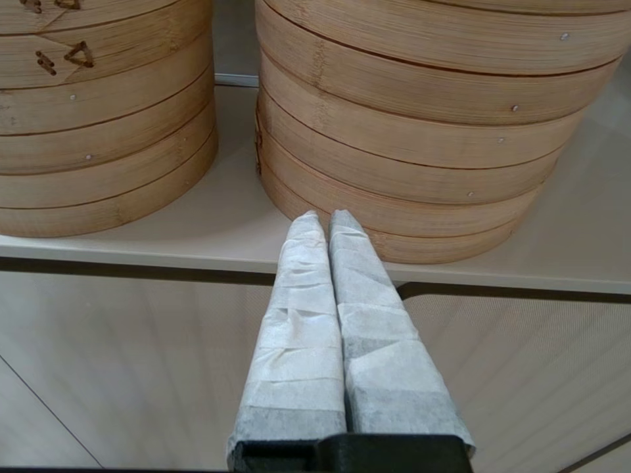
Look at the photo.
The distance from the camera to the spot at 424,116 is twenty-three centimetres.
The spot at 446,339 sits thirty-seven centimetres from the camera.
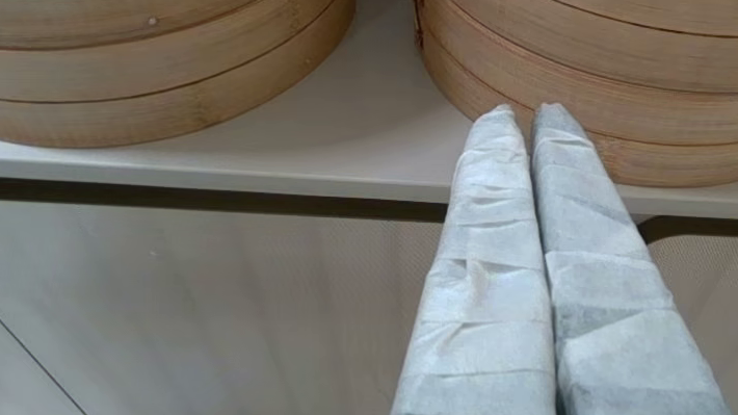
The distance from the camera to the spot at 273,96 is thirty-eight centimetres.
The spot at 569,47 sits twenty-six centimetres from the camera.
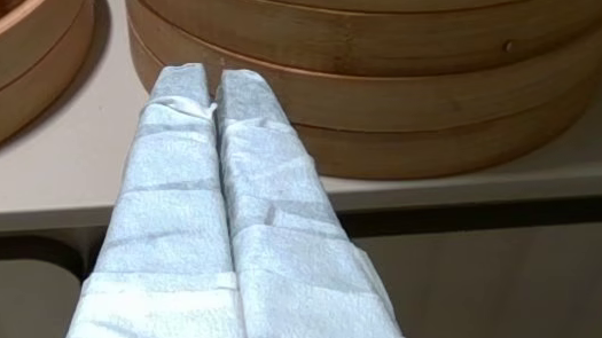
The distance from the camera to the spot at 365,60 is thirty-three centimetres.
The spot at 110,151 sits thirty-seven centimetres from the camera.
